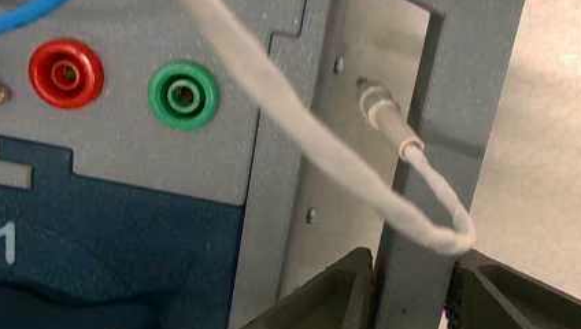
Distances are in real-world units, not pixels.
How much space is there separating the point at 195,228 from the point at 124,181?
0.02 metres

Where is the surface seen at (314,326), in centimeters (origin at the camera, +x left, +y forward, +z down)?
(-0.4, 9.2, 2.6)

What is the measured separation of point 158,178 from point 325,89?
4.0 centimetres

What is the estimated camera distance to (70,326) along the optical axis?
0.13m

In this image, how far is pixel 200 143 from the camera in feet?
0.41

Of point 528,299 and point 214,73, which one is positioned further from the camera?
point 214,73

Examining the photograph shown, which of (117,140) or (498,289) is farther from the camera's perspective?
(117,140)

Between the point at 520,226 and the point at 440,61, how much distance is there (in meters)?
0.12

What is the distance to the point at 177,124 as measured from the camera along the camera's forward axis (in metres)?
0.12

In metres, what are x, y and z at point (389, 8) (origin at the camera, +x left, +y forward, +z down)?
(-0.034, 0.195, -0.053)

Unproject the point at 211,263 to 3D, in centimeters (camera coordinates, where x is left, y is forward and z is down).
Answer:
(1.7, 13.3, 2.2)

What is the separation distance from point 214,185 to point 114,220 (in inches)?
0.93

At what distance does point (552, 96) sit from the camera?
0.647ft

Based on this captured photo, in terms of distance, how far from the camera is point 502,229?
0.700 feet

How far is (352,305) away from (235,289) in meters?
0.04

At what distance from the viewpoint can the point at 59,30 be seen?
0.12 m

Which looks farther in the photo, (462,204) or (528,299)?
(462,204)

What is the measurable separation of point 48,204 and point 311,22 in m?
0.07

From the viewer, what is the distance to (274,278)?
0.13 m

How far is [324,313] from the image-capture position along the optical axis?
0.10 meters

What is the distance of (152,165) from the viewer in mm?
128
